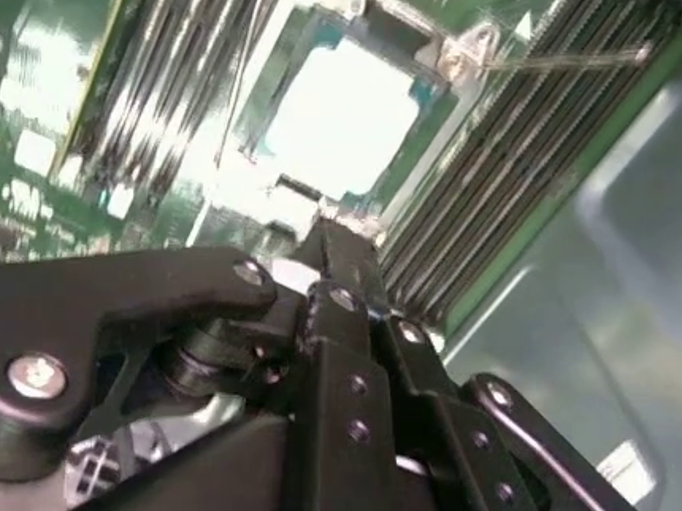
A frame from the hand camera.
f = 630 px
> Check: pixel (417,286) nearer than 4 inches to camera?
no
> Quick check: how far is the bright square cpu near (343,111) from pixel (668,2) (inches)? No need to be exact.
4 inches
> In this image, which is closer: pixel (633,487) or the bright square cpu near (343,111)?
pixel (633,487)
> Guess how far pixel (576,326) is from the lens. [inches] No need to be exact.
8 inches
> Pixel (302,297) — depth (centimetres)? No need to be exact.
13 centimetres
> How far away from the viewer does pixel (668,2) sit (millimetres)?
205 millimetres
